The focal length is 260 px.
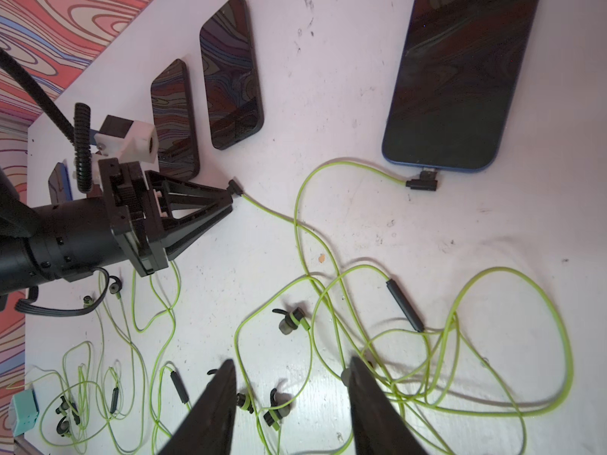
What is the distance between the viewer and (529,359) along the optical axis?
6.38 inches

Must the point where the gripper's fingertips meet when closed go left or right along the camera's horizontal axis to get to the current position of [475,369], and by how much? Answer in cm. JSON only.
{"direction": "right", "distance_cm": 11.7}

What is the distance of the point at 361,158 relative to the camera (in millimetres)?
218

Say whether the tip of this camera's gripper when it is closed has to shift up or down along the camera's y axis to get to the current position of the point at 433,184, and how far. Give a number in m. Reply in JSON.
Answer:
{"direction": "up", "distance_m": 0.079}

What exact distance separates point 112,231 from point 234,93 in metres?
0.183

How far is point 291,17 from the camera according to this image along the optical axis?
0.257 metres

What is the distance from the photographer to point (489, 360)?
6.73 inches

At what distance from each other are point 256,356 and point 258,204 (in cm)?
14.6

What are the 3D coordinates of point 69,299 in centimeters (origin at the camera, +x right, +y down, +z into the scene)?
(-44.8, 12.9, 46.9)

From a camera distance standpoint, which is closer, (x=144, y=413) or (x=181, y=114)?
(x=181, y=114)

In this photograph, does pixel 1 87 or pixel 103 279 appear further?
pixel 1 87

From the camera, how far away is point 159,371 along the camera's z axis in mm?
332

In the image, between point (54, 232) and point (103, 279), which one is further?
point (103, 279)

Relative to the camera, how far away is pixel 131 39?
404mm

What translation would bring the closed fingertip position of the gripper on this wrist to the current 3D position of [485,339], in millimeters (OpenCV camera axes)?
(123, 18, 77)

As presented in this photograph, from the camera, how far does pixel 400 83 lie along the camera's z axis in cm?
19.9

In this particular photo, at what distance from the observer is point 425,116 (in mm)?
189

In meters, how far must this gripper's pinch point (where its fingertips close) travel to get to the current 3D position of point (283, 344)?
0.160

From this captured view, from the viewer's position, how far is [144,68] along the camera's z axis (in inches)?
14.95

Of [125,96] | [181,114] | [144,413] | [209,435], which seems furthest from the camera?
[125,96]

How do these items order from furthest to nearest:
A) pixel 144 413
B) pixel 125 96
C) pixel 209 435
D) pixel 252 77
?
pixel 125 96
pixel 144 413
pixel 252 77
pixel 209 435

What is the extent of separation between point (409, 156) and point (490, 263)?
0.087m

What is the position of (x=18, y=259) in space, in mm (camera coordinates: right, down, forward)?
(-214, 22, 183)

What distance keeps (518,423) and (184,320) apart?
318 mm

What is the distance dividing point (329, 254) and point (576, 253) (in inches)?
6.05

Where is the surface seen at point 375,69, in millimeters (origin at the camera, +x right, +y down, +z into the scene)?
(60, -123, 216)

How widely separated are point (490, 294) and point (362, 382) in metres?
0.136
